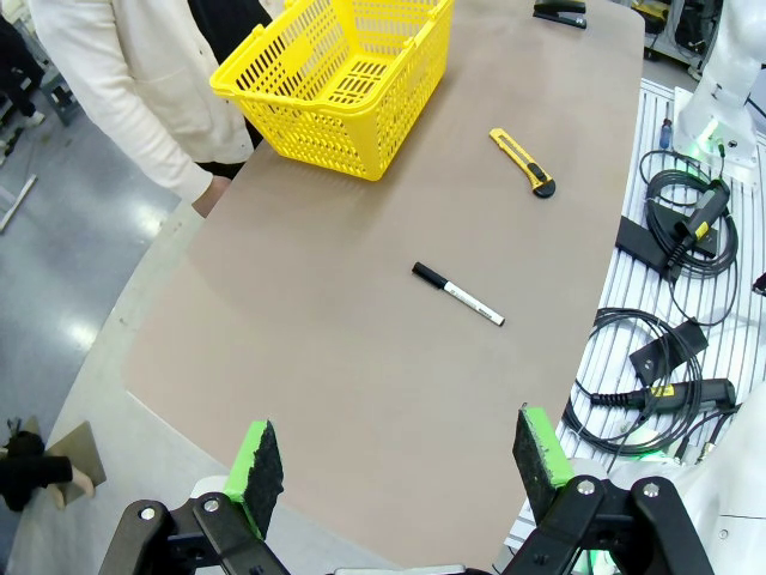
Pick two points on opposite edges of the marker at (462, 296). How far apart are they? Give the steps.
Actual size ~ 13.5 cm
Edge pixels: (414, 265), (502, 322)
Size in the image = sqrt((502 - 414)**2 + (322 - 265)**2) = 105 px
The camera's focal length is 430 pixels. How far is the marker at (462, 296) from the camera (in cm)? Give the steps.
Distance = focal length * actual size / size in the image = 430 * 13.5 / 105 = 55.3 cm
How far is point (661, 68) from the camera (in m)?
1.795
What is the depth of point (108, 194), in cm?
203.8
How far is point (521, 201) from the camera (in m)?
0.587
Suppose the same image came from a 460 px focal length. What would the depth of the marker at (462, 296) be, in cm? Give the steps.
Distance = focal length * actual size / size in the image = 460 * 13.5 / 105 = 59.1 cm
